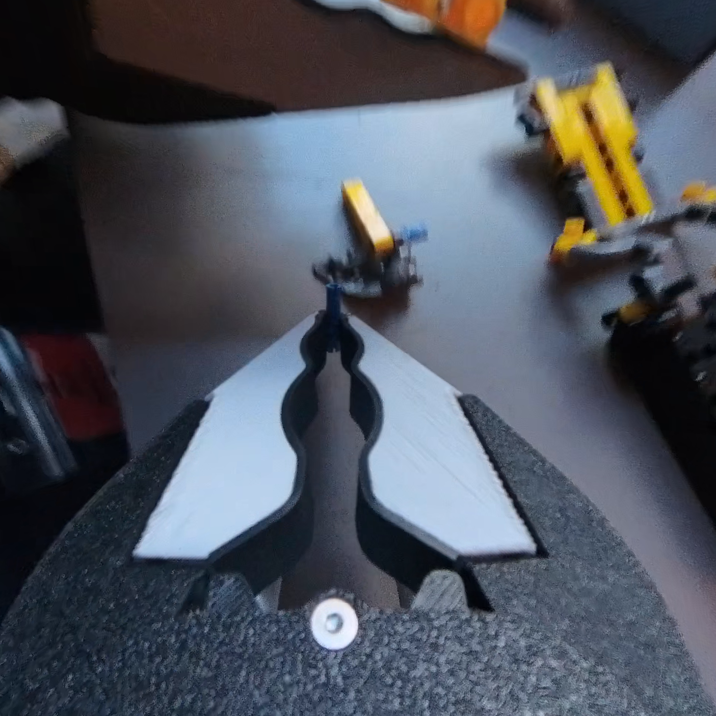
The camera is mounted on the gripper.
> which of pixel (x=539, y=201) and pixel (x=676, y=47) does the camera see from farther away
Pixel (x=676, y=47)
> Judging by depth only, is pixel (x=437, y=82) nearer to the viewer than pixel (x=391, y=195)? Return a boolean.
True
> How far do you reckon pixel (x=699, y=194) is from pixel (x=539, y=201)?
Approximately 2.6 inches
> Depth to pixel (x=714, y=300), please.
Approximately 6.5 inches
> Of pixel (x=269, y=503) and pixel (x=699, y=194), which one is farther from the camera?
Pixel (x=699, y=194)
